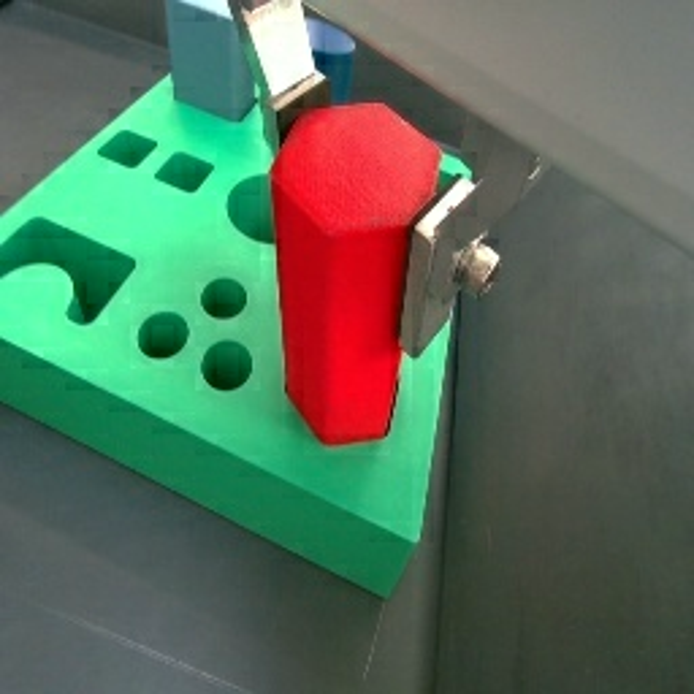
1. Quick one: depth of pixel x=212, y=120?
About 28.8 centimetres from the camera.
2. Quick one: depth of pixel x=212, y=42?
About 26.5 centimetres from the camera.
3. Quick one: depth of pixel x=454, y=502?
About 21.4 centimetres from the camera.
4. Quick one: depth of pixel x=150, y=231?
About 22.3 centimetres from the camera.
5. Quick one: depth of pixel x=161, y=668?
About 16.8 centimetres from the camera.
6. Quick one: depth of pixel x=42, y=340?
About 17.9 centimetres from the camera.
